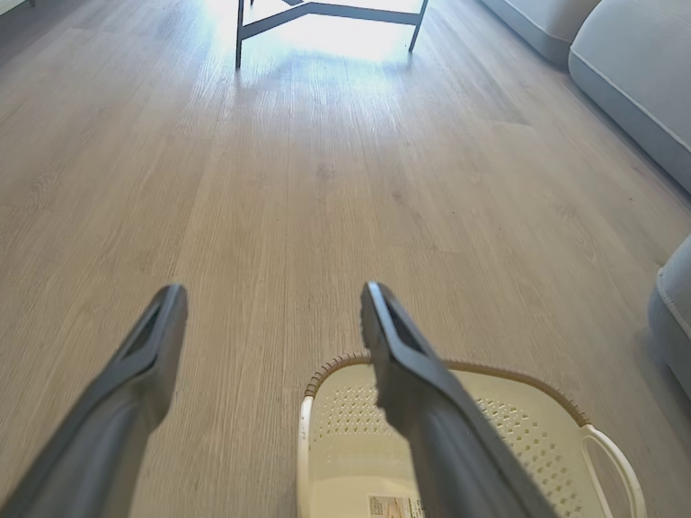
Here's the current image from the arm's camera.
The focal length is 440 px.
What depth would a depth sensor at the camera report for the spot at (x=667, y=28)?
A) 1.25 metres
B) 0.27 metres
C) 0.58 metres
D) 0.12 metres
A
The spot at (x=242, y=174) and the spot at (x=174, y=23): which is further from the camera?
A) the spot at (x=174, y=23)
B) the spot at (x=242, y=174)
A
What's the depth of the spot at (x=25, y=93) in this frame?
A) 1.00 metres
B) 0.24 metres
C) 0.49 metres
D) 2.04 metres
A
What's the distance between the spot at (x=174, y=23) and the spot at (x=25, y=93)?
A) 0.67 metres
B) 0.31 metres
A
